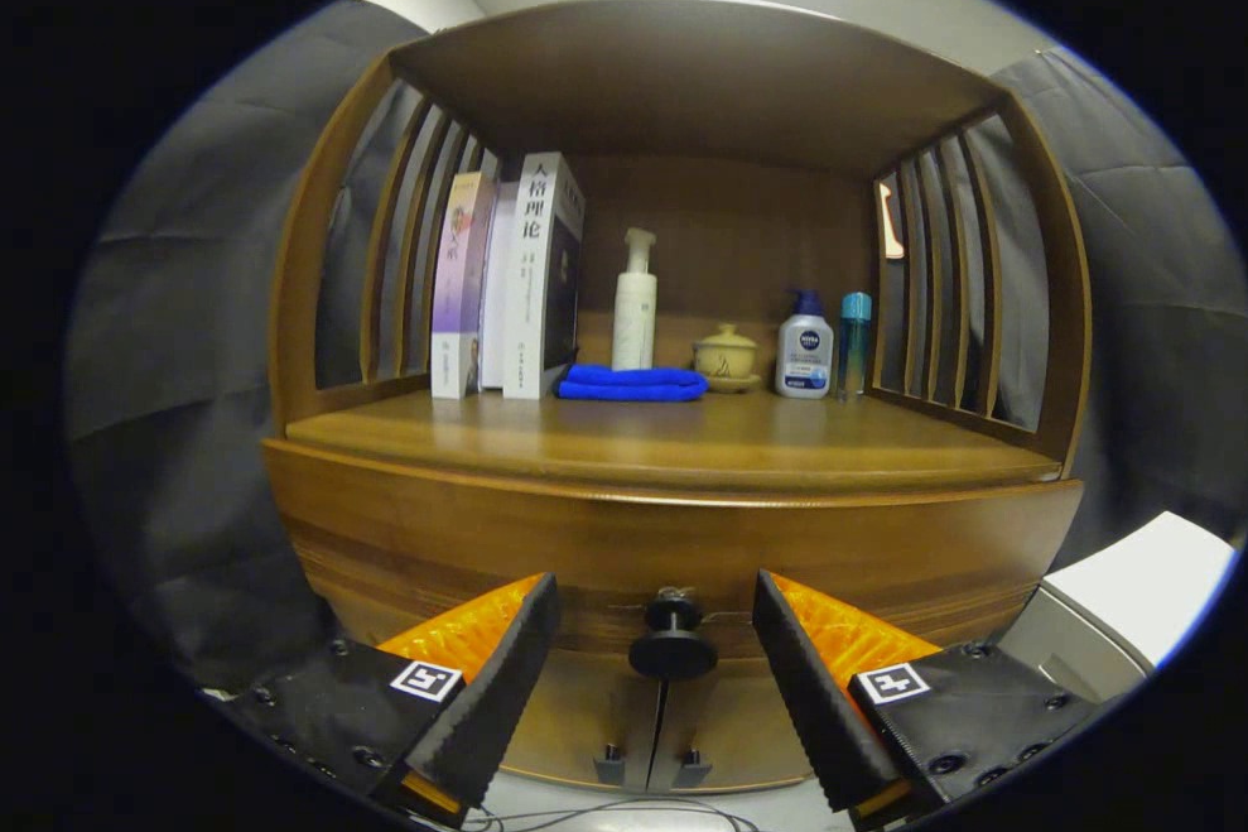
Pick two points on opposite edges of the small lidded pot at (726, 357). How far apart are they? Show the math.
True span ≈ 6.8 cm
Opposite edges: (693, 358), (756, 358)
Span in the image = 756 − 693 = 63 px
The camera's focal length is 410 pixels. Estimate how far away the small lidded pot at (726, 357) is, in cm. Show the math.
Distance from the camera = focal length × true span ÷ span in the image = 410 × 6.8 ÷ 63 = 44.3 cm
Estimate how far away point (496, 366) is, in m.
0.368
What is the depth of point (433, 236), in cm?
33.8
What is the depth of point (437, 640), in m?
0.086
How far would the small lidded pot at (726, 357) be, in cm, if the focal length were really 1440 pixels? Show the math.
Distance from the camera = focal length × true span ÷ span in the image = 1440 × 6.8 ÷ 63 = 155.4 cm
